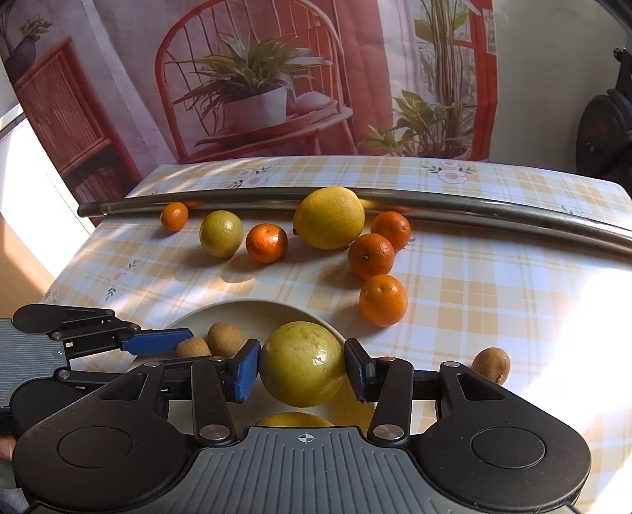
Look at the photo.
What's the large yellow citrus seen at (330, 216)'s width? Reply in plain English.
The width of the large yellow citrus seen at (330, 216) is 63 mm.

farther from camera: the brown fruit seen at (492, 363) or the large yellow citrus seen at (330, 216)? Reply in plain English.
In this photo, of the brown fruit seen at (492, 363) and the large yellow citrus seen at (330, 216), the more distant one is the large yellow citrus.

